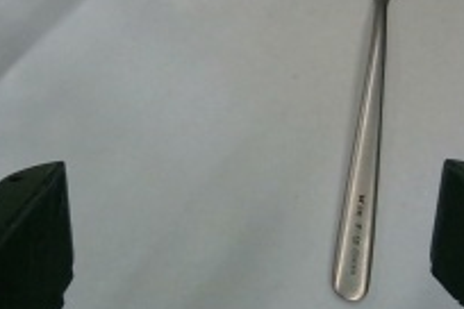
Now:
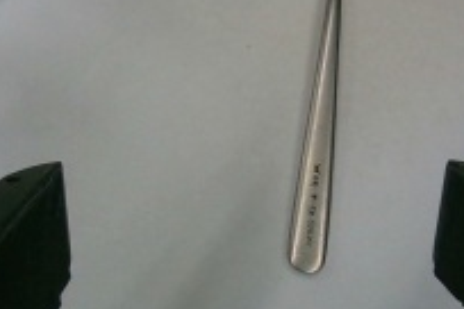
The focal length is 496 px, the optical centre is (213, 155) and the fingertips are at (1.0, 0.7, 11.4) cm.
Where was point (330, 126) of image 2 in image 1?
[375, 157]
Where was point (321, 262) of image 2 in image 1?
[364, 290]
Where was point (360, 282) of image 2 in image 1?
out of view
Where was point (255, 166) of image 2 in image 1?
[300, 194]
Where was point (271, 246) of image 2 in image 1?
[314, 272]
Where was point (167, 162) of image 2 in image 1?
[214, 187]
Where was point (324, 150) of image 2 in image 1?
[368, 180]
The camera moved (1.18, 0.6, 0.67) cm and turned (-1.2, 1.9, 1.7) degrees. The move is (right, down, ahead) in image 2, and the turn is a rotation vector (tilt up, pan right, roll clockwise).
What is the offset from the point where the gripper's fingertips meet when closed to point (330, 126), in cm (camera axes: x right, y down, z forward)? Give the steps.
Match in image 1: (375, 157)
Lens distortion: small
Corrected for the turn = (375, 157) rotated by (1.2, -1.9, -1.7) degrees = (357, 142)
Shift in x = 357 - 330 = 27 px
Pixels from centre = 357 - 213 = 144 px
Depth = (focal length * move right - pixels from centre * move ahead) / shift = (496 * 1.18 - 144 * 0.67) / 27 = (585.28 - 96.48) / 27 = 488.8 / 27 = 18.1 cm
Right of the camera = (x - centre x) * depth / focal length = (330 - 213) * 18.1 / 496 = 4.3 cm
Down from the camera = (y - centre y) * depth / focal length = (126 - 155) * 18.1 / 496 = -1.1 cm
Offset = (right, down, depth) - fingertips = (4.3, -1.1, 18.1) - (1.0, 0.7, 11.4) = (3.3, -1.8, 6.7) cm
Would closing now pinch that exact spot? no
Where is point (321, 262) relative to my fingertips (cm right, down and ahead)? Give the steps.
Match in image 1: (364, 290)
Lens distortion: small
Corrected for the turn = (364, 290) rotated by (1.2, -1.9, -1.7) degrees = (349, 273)
Shift in x = 349 - 321 = 28 px
Pixels from centre = 349 - 213 = 136 px
Depth = (focal length * move right - pixels from centre * move ahead) / shift = (496 * 1.18 - 136 * 0.67) / 28 = (585.28 - 91.12) / 28 = 494.16 / 28 = 17.6 cm
Right of the camera = (x - centre x) * depth / focal length = (321 - 213) * 17.6 / 496 = 3.8 cm
Down from the camera = (y - centre y) * depth / focal length = (262 - 155) * 17.6 / 496 = 3.8 cm
Offset = (right, down, depth) - fingertips = (3.8, 3.8, 17.6) - (1.0, 0.7, 11.4) = (2.8, 3.1, 6.2) cm
Would closing now pinch that exact spot? no
